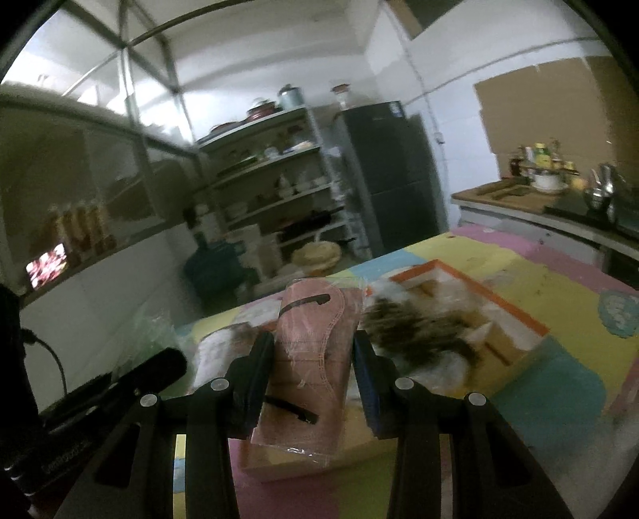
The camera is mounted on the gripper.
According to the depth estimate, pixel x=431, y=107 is 1.51 m from the camera.
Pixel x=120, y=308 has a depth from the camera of 0.55 m.
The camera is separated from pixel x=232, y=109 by 1.94 m.
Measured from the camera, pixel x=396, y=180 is 1.85 m away.
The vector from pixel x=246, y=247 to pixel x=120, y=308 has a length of 0.91 m.
